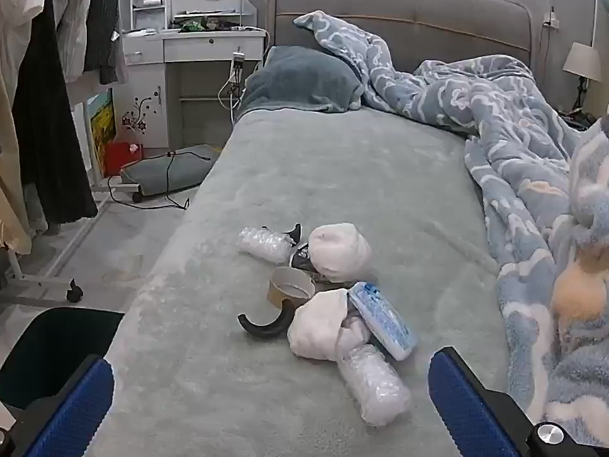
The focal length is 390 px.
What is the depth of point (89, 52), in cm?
111.0
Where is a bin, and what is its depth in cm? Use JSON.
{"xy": [60, 360], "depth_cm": 61.8}
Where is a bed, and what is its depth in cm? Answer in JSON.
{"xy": [271, 449], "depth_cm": 24.3}
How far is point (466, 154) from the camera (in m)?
0.821
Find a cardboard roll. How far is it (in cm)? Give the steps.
Location: (292, 291)
Endpoints: (269, 286), (315, 286)
Size in pixels = 315 - 269 = 46 px
True size ~ 4.6 cm
Distance = focal length * true size / size in pixels = 390 * 4.6 / 46 = 39.0 cm
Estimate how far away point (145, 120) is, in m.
1.848
